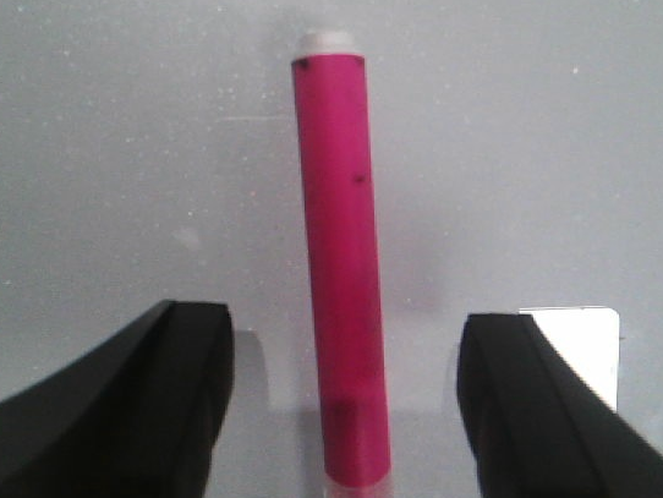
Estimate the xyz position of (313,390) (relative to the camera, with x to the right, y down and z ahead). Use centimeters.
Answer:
(-0.4, 3.4, 14.7)

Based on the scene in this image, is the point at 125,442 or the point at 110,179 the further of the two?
the point at 110,179

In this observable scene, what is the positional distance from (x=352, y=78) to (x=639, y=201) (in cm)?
7.6

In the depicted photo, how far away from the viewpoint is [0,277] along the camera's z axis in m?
0.14

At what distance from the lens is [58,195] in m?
0.14

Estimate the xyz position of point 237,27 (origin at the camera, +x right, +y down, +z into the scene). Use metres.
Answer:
(-0.021, -0.050, 0.133)

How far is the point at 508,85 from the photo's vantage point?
0.14m

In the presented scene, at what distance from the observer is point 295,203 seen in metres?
0.14

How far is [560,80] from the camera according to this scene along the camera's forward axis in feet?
0.45

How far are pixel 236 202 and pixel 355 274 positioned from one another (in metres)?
0.03

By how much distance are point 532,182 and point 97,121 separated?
3.98 inches

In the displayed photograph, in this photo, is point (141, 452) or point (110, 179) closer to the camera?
point (141, 452)

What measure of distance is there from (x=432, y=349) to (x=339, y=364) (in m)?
0.03

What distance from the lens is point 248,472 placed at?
0.491 ft

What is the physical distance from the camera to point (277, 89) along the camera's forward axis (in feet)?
0.45

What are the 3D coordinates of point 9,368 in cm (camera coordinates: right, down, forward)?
(-7.4, 2.7, 14.4)

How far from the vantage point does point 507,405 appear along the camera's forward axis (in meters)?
0.09

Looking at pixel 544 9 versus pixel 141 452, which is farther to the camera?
pixel 544 9

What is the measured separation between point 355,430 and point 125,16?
10.4 centimetres

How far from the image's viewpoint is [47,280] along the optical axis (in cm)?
14.1

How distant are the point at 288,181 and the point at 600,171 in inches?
2.92
